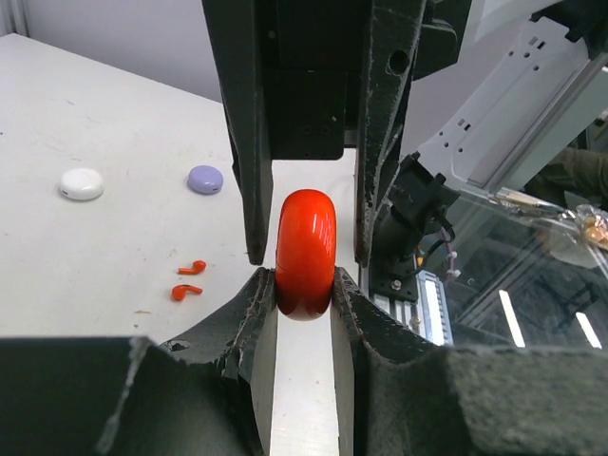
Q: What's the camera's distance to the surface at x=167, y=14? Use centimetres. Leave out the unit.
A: 68.0
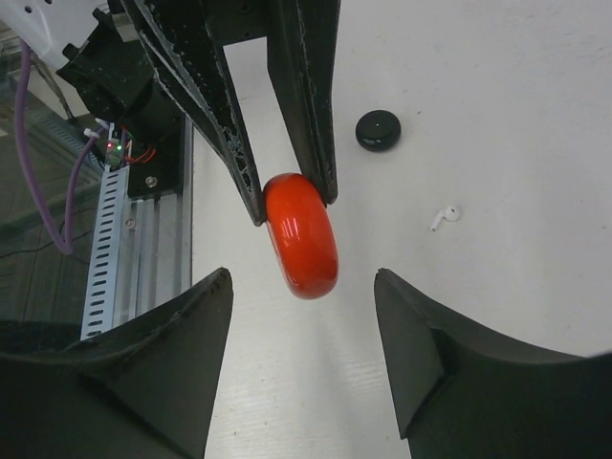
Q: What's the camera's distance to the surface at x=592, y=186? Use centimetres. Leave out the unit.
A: 34.5
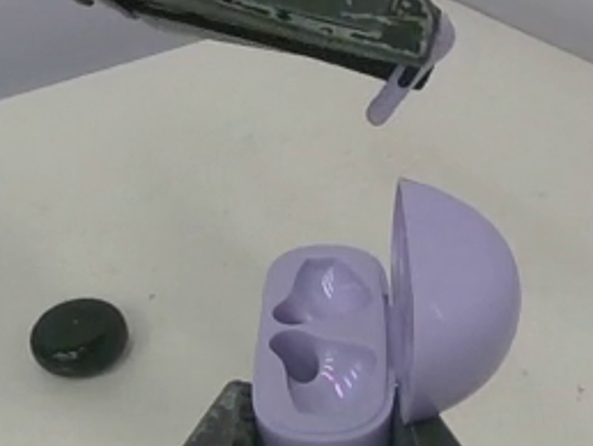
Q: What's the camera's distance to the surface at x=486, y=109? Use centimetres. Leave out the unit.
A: 67.5
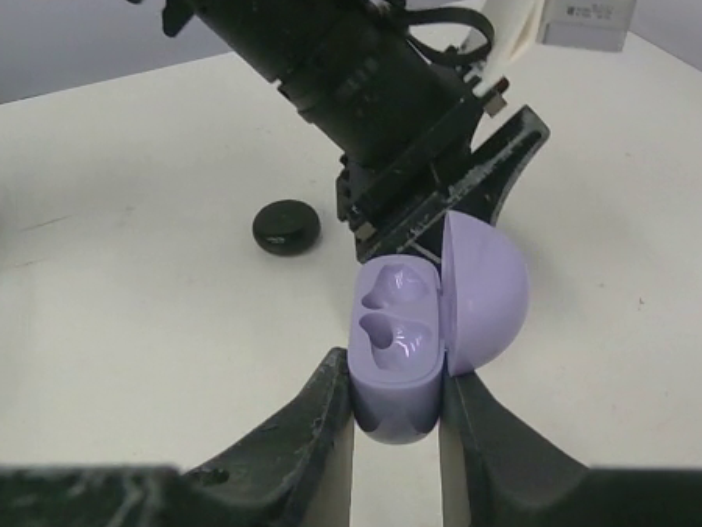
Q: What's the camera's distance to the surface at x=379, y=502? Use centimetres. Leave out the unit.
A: 30.9
